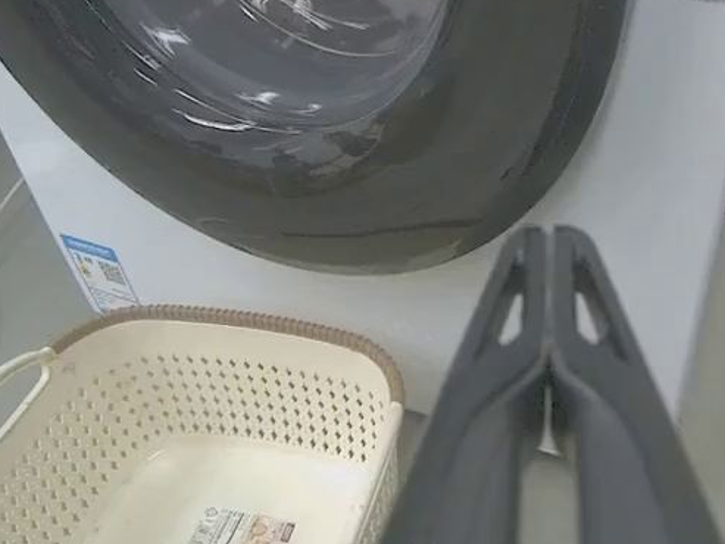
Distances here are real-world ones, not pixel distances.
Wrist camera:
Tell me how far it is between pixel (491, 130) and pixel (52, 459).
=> about 46.9 centimetres
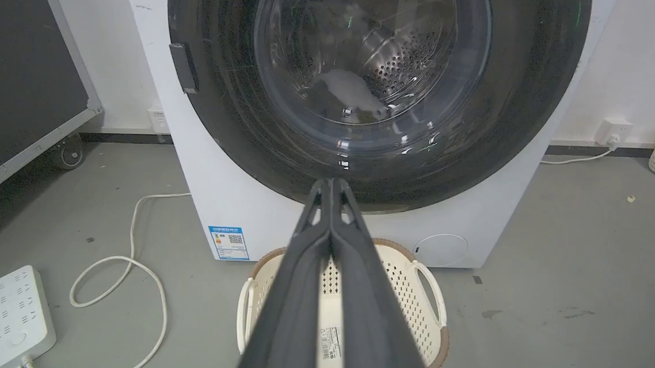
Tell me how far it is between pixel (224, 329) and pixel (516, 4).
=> about 69.8 centimetres
